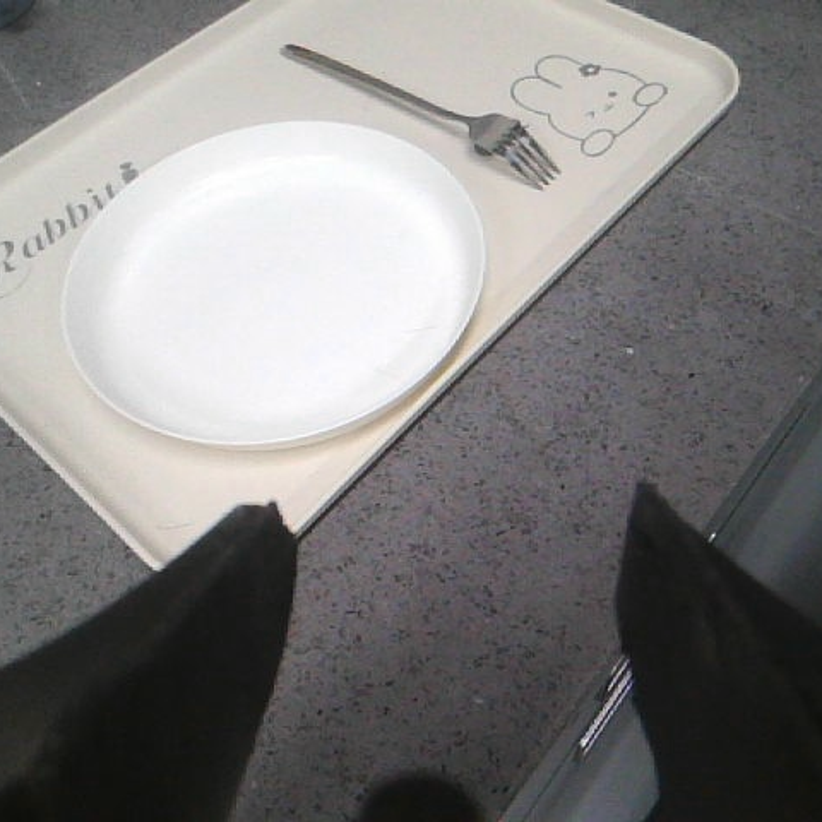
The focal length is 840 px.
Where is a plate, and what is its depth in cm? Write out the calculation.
Position in the image: (281, 278)
Edges: (70, 353), (478, 217)
Size in the image = sqrt((478 - 70)^2 + (353 - 217)^2) = 430 px
Physical size: about 18.4 cm
Distance = focal length * physical size / size in the image = 840 * 18.4 / 430 = 35.9 cm
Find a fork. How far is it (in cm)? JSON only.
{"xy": [499, 136], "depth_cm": 42.1}
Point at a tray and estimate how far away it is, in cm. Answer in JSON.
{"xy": [610, 86], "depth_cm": 44.8}
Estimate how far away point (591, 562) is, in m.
0.306
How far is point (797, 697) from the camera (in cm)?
7.5
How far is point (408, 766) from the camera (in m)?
0.273
